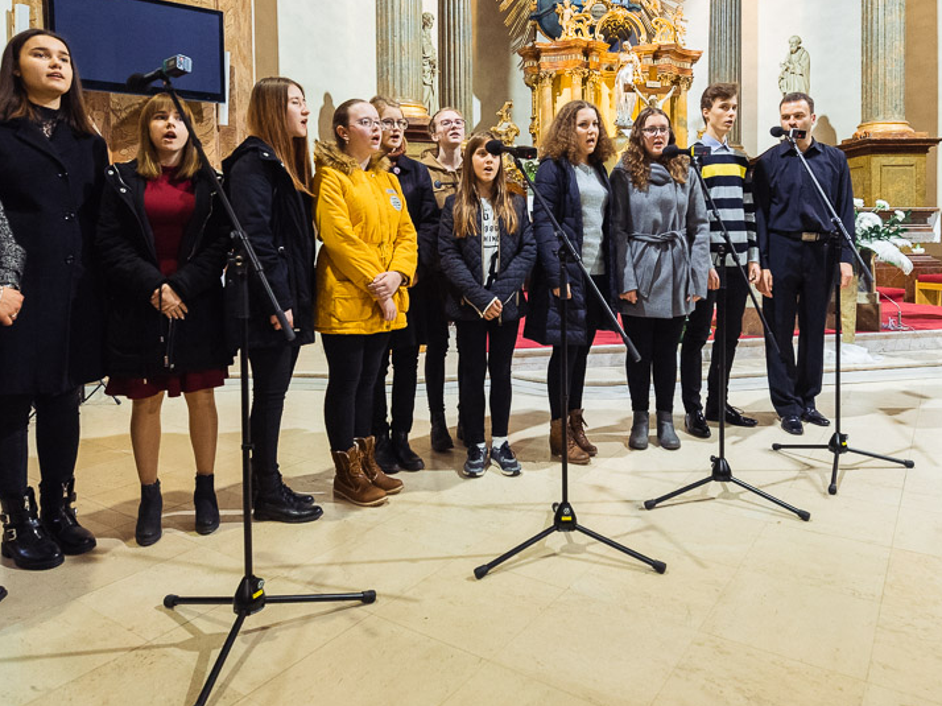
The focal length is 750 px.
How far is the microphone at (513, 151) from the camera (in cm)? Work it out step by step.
Edge pixels: (485, 145), (537, 155)
Actual size across the view ≈ 20.5 cm
Size in the image = √((537 − 485)² + (155 − 145)²) = 53 px
Distance from the camera = focal length × actual size / size in the image = 750 × 20.5 / 53 = 290.1 cm
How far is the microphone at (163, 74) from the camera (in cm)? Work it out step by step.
Edge pixels: (128, 89), (192, 60)
Actual size across the view ≈ 17.6 cm
Size in the image = √((192 − 128)² + (89 − 60)²) = 70 px
Distance from the camera = focal length × actual size / size in the image = 750 × 17.6 / 70 = 188.6 cm
